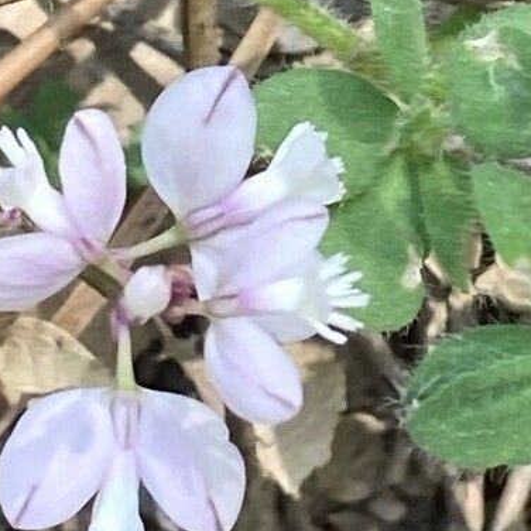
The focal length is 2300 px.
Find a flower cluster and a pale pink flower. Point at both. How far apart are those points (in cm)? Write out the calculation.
Flower cluster: pixel (216, 287), depth ≈ 10.8 cm
Pale pink flower: pixel (119, 465), depth ≈ 11.1 cm
Difference across the image ≈ 1.0 cm
Depth difference = 11.1 − 10.8 = 0.3 cm
Straight-line distance = √(difference across the image² + depth difference²) = √(1.0² + 0.3²) = 1.0 cm
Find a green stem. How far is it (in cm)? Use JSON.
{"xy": [298, 12], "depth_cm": 13.4}
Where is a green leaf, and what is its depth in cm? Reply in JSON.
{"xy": [502, 396], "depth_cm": 12.0}
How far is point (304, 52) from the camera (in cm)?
15.2
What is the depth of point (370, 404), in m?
0.154
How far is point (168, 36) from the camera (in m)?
0.155
